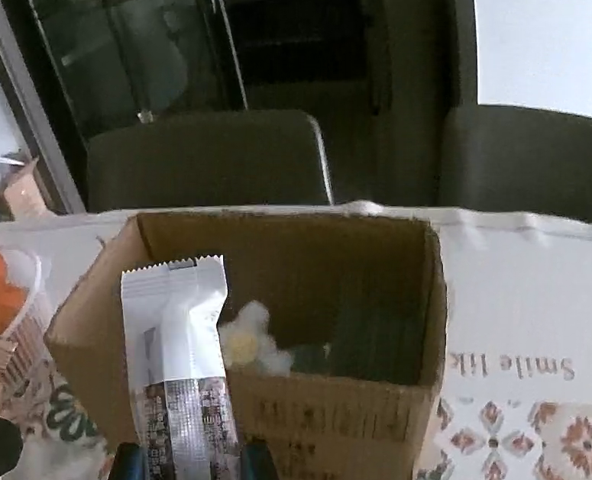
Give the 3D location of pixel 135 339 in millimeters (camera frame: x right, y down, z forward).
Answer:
(-43, 26, 118)

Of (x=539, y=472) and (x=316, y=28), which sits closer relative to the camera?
(x=539, y=472)

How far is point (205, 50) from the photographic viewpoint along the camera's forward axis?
143.3 cm

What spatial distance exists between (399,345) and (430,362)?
9.3 centimetres

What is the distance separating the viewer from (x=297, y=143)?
624 millimetres

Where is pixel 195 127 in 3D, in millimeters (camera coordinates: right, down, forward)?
(-135, -163, 647)

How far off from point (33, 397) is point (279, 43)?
9.470 ft

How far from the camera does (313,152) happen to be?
624mm

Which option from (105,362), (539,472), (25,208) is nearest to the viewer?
(105,362)

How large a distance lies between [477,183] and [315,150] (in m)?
0.230

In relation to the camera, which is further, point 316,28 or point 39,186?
point 316,28

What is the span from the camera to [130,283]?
0.127 meters

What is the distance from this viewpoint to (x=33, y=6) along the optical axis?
135.6 centimetres

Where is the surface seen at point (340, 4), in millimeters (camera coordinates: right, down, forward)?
(345, -1485, 2711)

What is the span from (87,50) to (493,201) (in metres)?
1.436

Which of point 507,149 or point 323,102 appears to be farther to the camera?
point 323,102

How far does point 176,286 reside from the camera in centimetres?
12.4

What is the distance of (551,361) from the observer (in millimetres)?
392

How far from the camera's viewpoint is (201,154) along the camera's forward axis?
2.146ft

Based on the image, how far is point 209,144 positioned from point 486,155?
15.22 inches

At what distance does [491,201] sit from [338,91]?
257.8 centimetres

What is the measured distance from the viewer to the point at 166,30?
1.403 m

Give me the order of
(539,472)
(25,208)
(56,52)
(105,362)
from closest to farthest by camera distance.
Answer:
(105,362)
(539,472)
(56,52)
(25,208)
